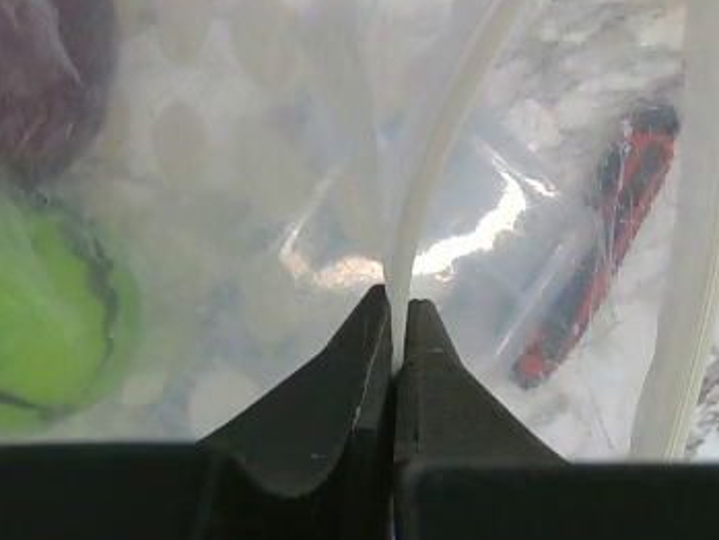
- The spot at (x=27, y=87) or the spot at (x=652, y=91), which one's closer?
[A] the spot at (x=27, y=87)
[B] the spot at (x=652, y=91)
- A
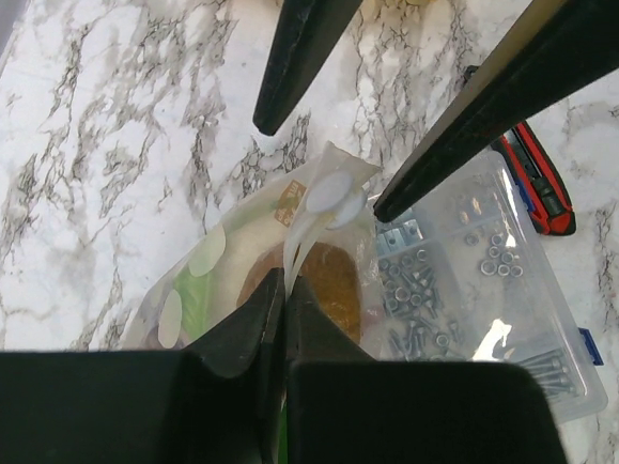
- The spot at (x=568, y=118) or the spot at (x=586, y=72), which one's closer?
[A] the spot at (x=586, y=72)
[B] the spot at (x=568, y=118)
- A
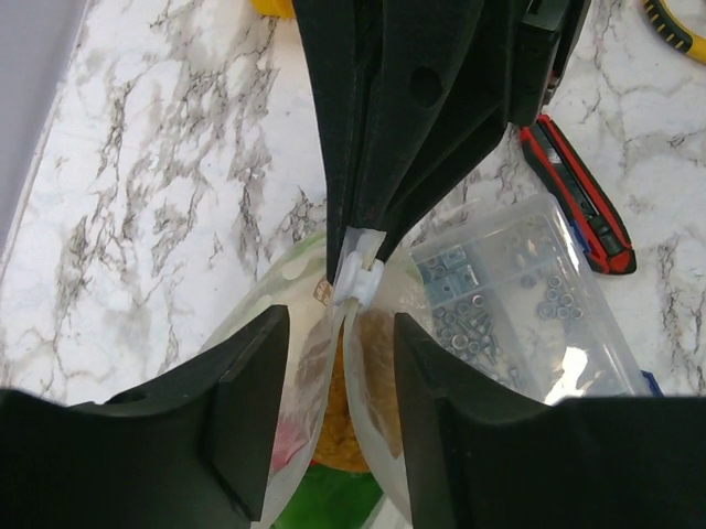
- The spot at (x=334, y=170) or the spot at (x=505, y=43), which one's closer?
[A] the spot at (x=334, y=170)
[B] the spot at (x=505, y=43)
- B
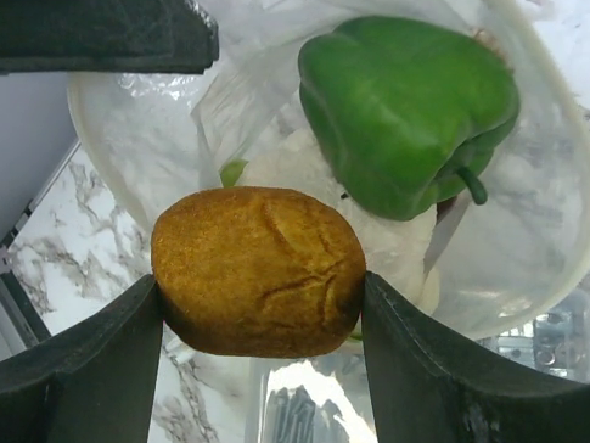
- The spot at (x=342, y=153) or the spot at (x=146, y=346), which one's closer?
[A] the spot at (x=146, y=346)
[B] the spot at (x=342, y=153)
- A
